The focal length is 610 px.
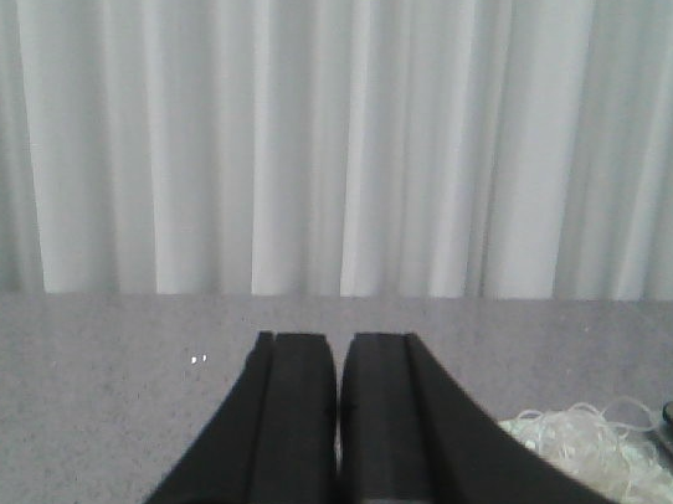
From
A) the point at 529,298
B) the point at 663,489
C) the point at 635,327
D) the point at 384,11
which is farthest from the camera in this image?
the point at 529,298

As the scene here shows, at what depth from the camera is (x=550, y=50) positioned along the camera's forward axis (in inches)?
30.49

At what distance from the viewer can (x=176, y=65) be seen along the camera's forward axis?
2.527 ft

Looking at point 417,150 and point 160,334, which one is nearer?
point 160,334

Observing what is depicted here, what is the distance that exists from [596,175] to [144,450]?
2.214 ft

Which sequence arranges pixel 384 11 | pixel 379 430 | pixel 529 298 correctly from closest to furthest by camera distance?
1. pixel 379 430
2. pixel 384 11
3. pixel 529 298

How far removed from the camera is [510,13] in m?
0.769

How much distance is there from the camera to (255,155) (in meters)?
0.815

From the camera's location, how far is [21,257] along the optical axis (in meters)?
0.878

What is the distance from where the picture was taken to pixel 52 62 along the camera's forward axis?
76.3 cm

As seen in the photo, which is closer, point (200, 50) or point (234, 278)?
point (200, 50)

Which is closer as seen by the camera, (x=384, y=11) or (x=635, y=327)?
(x=384, y=11)

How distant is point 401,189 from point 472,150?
109 millimetres

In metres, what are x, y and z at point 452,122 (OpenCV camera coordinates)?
(0.154, -0.172, 0.802)

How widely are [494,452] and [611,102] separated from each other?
847 millimetres

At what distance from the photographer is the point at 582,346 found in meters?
0.749

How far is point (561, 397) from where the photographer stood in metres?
0.639

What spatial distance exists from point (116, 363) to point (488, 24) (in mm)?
604

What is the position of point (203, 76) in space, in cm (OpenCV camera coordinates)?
(-17.3, -22.8, 78.7)

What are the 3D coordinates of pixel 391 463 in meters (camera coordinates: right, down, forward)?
(0.007, 0.028, 0.082)

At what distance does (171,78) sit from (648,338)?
68.8 cm

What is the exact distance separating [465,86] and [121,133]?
0.455 m

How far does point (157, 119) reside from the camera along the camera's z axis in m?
0.786
